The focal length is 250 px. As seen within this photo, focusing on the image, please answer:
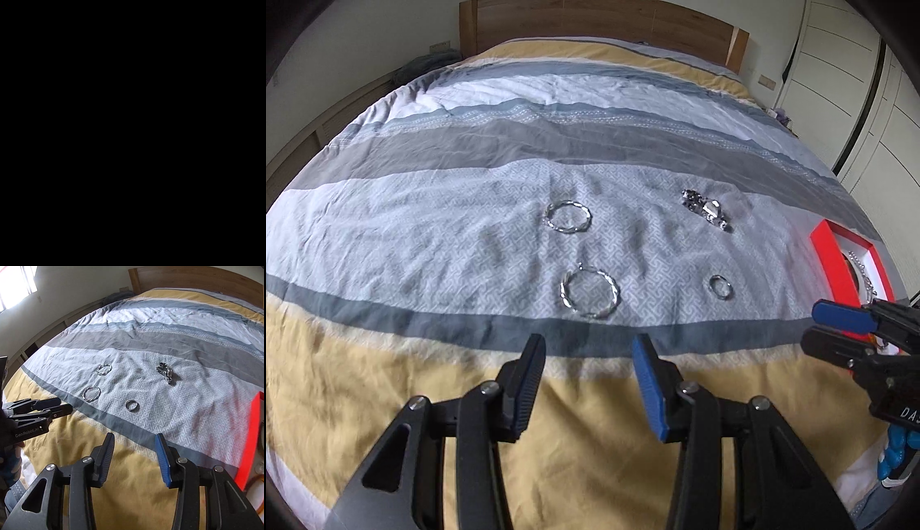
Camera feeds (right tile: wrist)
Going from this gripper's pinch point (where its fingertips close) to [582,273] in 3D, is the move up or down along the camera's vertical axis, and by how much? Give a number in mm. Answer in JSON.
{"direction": "up", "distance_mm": 35}

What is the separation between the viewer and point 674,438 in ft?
0.211

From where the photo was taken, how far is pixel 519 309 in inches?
6.15

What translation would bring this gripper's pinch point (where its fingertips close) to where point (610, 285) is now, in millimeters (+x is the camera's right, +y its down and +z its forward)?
(15, -27, 44)

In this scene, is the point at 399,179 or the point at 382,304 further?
the point at 399,179

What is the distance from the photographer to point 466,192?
21.6 cm

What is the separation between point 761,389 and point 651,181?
223 mm

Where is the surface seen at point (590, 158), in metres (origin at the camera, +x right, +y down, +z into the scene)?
(0.001, -0.135, 0.268)

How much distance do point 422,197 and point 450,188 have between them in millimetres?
32

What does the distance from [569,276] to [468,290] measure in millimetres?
71

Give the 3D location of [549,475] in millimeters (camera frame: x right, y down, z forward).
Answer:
(-21, 107, 100)

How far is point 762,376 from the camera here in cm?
14.1

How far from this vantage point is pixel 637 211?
0.217 metres

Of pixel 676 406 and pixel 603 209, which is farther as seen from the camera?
pixel 603 209

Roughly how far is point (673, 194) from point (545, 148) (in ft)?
0.528

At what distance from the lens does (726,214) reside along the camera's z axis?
0.794 ft

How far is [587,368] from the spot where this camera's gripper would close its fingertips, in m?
0.024

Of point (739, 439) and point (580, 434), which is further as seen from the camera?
point (580, 434)

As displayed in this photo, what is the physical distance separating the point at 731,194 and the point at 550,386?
285 millimetres

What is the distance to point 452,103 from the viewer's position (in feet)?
1.312

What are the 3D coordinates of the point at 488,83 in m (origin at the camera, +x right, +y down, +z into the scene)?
(-0.282, -0.534, 0.505)

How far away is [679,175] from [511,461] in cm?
30.5

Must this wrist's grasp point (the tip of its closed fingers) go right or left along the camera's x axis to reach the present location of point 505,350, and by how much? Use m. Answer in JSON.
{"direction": "left", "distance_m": 0.051}

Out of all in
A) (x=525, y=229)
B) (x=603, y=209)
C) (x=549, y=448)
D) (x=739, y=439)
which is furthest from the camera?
(x=603, y=209)

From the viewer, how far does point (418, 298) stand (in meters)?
0.151

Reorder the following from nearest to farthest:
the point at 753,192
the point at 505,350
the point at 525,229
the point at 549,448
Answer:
the point at 549,448, the point at 505,350, the point at 525,229, the point at 753,192

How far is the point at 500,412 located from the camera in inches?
2.75
